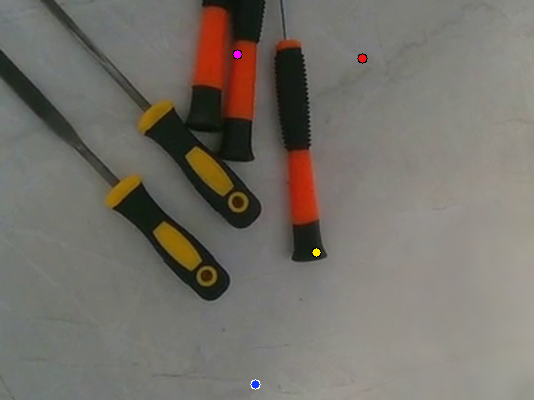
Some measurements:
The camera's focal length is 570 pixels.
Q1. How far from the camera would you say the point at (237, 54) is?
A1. 23.8 centimeters

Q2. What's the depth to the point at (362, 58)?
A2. 26.5 centimeters

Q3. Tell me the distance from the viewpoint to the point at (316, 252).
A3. 24.9 centimeters

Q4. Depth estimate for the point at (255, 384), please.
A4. 25.4 centimeters

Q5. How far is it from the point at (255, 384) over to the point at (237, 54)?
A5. 14.5 centimeters

